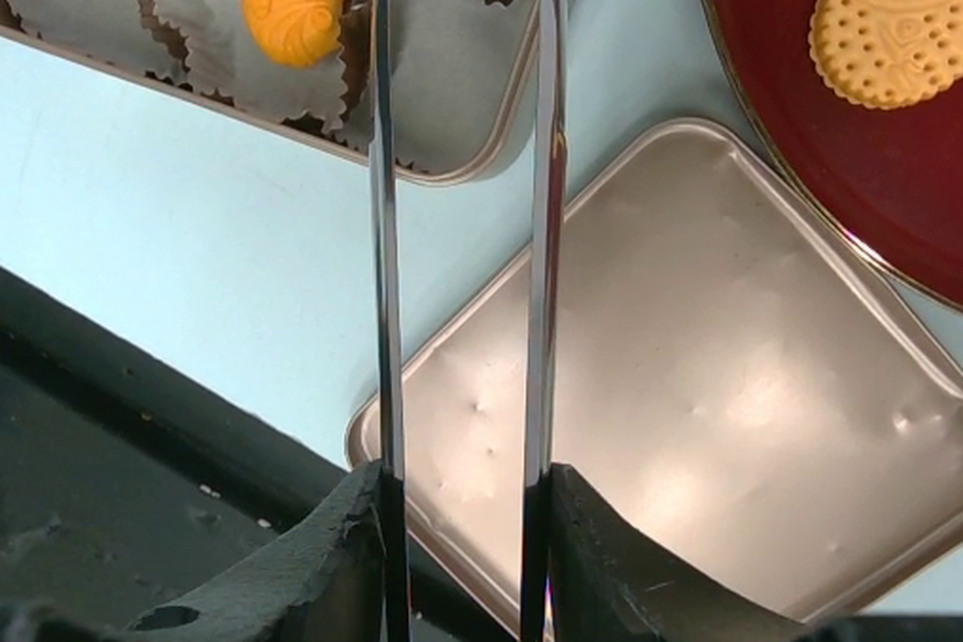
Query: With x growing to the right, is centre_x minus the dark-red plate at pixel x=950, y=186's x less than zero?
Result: Yes.
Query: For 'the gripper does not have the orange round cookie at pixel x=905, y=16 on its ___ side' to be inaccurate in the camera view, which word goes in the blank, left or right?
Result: Right.
